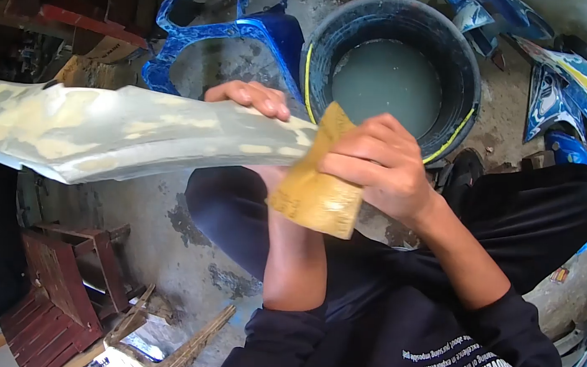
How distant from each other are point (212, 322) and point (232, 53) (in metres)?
0.91

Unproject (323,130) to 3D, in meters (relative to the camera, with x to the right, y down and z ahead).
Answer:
(0.029, -0.051, 0.244)

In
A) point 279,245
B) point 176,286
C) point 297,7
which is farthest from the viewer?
point 176,286

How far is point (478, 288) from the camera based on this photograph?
239mm

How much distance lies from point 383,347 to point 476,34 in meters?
0.76

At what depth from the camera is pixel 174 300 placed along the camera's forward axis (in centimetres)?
95.2

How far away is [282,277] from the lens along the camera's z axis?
29.8 cm

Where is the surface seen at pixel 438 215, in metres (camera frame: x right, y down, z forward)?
(0.155, 0.034, 0.243)

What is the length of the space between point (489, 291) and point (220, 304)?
2.929ft

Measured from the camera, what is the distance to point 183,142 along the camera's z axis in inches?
5.78

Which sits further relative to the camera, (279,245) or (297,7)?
(297,7)

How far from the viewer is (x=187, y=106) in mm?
166

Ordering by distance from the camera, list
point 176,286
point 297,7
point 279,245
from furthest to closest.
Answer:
point 176,286
point 297,7
point 279,245

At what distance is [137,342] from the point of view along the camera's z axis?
1.13m

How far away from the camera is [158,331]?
41.43 inches

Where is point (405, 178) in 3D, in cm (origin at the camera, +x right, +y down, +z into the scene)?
(9.2, -0.4, 19.9)

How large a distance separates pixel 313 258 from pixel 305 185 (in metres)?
0.11

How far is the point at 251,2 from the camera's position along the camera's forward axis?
68.4 cm

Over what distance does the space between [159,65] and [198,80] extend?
0.28 meters

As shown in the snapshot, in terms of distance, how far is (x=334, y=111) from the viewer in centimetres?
25.9

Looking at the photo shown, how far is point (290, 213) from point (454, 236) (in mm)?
190
